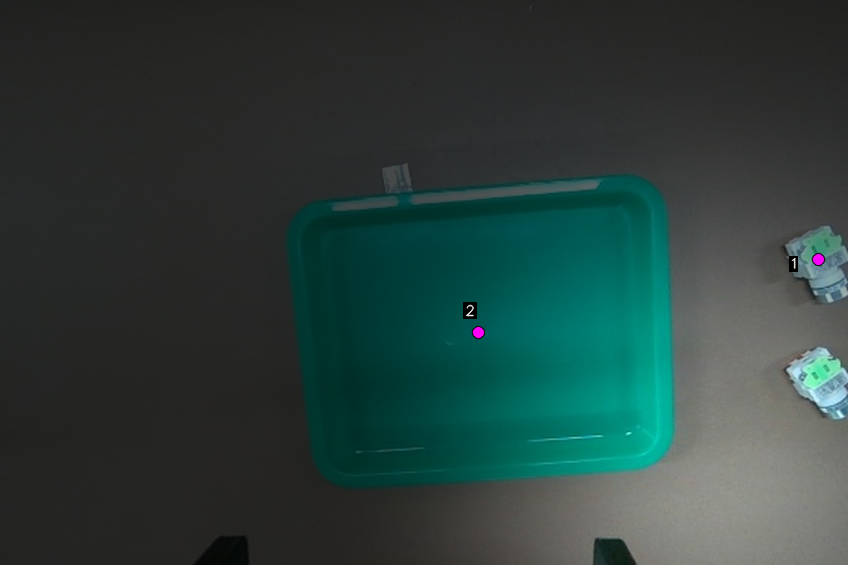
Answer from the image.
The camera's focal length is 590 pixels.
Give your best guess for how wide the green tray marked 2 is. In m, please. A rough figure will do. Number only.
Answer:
0.33
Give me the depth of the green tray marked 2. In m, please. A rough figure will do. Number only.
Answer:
0.55
